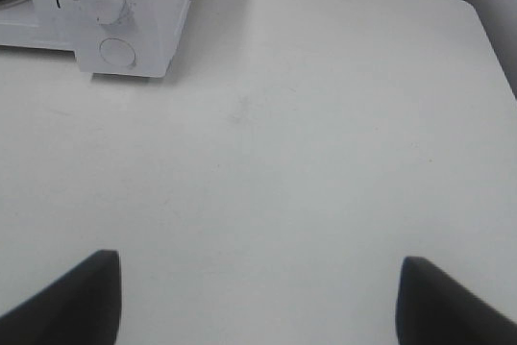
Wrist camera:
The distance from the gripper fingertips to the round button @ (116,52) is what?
43.0cm.
